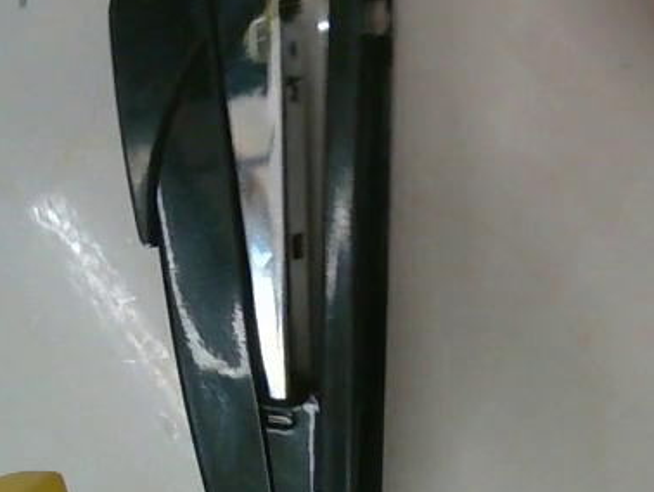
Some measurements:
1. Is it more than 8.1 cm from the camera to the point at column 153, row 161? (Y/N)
Y
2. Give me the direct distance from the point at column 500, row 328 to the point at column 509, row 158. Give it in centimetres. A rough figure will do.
About 4 cm
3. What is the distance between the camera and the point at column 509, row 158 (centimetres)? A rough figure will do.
About 16 cm
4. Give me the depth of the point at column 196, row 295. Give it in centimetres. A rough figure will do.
About 15 cm
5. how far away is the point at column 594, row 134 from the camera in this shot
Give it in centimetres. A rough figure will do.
About 16 cm
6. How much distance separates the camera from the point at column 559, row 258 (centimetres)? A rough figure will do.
About 16 cm
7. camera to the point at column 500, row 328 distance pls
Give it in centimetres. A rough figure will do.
About 17 cm
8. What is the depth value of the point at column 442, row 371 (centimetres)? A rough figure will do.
About 17 cm
